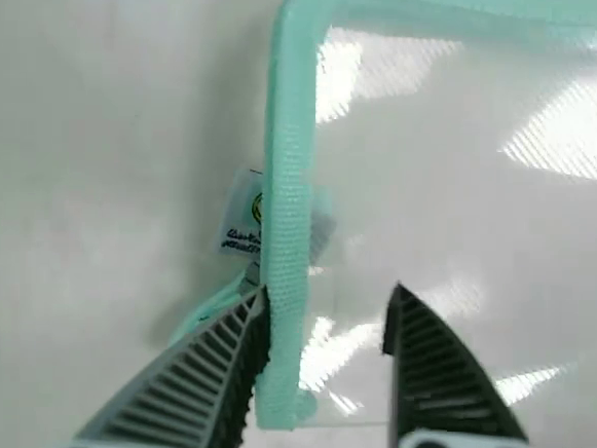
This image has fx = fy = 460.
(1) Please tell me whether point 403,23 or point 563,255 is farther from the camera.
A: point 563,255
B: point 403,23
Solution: A
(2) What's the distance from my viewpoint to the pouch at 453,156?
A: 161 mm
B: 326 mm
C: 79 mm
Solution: A
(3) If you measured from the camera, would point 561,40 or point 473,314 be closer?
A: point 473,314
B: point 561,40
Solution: B
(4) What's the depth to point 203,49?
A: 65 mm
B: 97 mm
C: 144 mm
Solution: C
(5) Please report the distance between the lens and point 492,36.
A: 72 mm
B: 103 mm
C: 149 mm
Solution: C
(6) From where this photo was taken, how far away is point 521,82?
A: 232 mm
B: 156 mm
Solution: B
